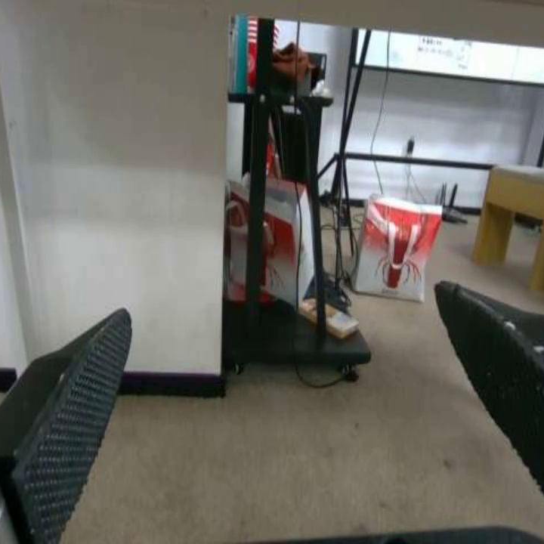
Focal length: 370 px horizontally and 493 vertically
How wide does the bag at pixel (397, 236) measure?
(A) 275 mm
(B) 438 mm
A
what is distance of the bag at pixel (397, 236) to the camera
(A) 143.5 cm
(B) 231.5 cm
A
